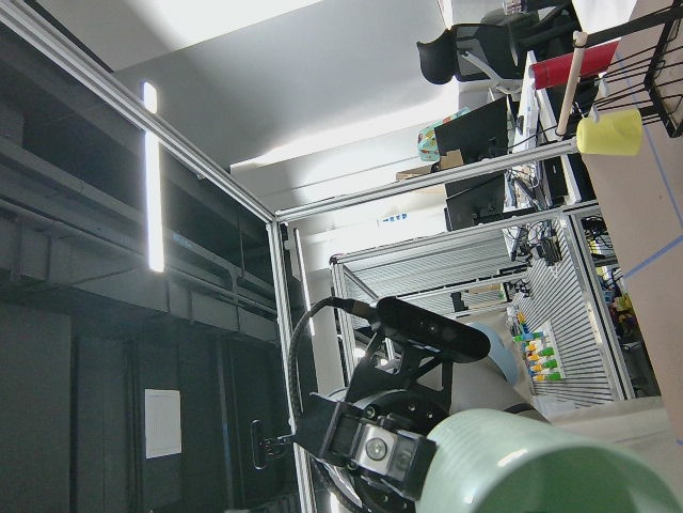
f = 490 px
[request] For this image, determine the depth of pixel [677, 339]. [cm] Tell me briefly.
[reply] In camera coordinates, pixel [677, 339] has a depth of 102.7cm.
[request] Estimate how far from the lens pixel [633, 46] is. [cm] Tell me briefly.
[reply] Looking through the camera, pixel [633, 46] is about 92.1cm away.
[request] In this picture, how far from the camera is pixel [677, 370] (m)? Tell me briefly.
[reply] Relative to the camera, pixel [677, 370] sits at a depth of 1.062m.
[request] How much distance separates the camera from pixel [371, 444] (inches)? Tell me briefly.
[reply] Pixel [371, 444] has a depth from the camera of 8.6in.
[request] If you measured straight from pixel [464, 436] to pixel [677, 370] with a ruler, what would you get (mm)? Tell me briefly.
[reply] Taking depth into account, pixel [464, 436] and pixel [677, 370] are 1111mm apart.
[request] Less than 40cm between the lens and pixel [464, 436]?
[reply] Yes
